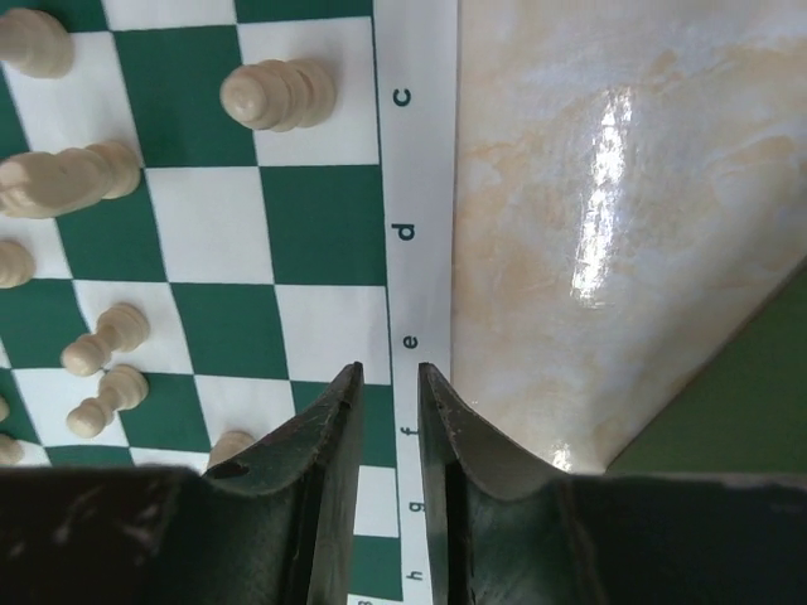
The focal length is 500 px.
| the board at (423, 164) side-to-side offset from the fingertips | 0.9 centimetres to the right. |
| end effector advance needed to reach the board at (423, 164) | 4.0 centimetres. |
